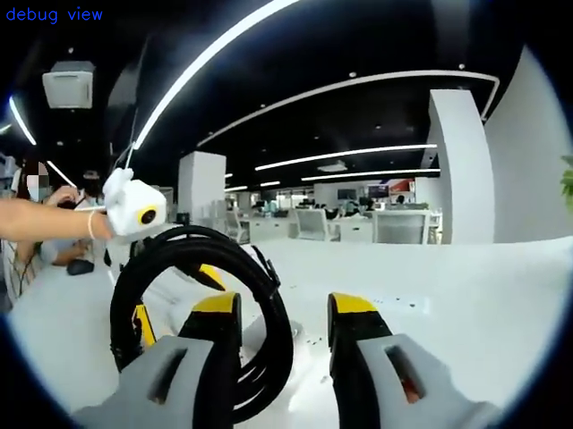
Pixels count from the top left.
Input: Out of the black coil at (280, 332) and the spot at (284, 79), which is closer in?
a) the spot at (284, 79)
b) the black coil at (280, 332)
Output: b
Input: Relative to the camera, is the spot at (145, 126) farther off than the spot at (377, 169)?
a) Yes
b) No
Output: b
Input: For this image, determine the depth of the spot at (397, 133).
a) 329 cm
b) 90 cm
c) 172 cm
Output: a
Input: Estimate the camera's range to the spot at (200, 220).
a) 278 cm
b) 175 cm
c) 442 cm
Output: c
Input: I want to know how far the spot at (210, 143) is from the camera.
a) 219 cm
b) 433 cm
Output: b
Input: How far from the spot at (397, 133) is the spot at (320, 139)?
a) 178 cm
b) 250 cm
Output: a
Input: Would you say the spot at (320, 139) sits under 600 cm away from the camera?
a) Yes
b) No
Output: a
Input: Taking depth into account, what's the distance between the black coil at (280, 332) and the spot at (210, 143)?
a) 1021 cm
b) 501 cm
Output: b
